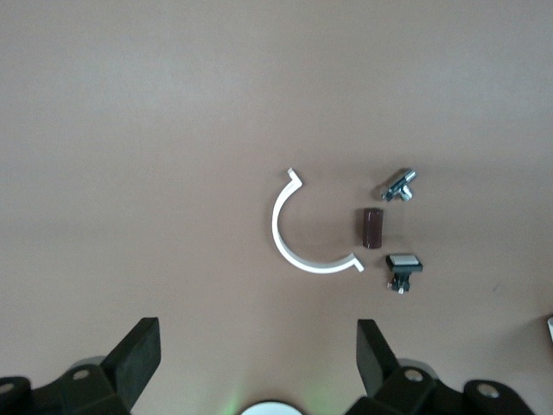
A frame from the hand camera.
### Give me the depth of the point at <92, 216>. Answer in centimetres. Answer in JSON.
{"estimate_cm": 54.1}

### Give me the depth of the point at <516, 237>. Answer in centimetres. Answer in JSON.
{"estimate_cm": 55.1}

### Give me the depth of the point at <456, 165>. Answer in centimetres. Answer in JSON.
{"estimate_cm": 51.9}

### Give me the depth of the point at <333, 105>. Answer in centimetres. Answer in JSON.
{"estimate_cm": 49.6}

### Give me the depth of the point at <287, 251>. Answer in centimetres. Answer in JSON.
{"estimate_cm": 54.1}

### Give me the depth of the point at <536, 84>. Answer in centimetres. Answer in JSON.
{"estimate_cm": 48.7}

